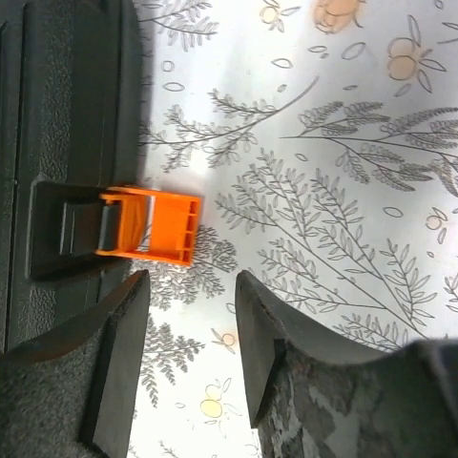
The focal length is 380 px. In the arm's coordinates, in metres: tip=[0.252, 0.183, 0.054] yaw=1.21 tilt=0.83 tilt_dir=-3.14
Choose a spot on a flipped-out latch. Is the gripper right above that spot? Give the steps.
Flipped-out latch: pixel (152, 224)
Going straight down, the gripper lands at: (227, 259)
Gap right in the picture ~ -0.039 m
Gap up in the picture ~ 0.018 m
Picture right, in the arm's axes = (cos(yaw), sin(yaw)) = (cos(1.21), sin(1.21)) = (0.353, 0.936)
Picture up, in the arm's axes = (-sin(yaw), cos(yaw)) = (-0.936, 0.353)
Move = gap right * picture right + gap up * picture up = -0.039 * (0.353, 0.936) + 0.018 * (-0.936, 0.353) = (-0.031, -0.030) m
New position = tip + move = (0.252, 0.183) + (-0.031, -0.030) = (0.221, 0.153) m
Distance to move = sqrt((-0.031)**2 + (-0.030)**2) = 0.043 m
Lined up (within 0.02 m)? 0.043 >= 0.02, so no
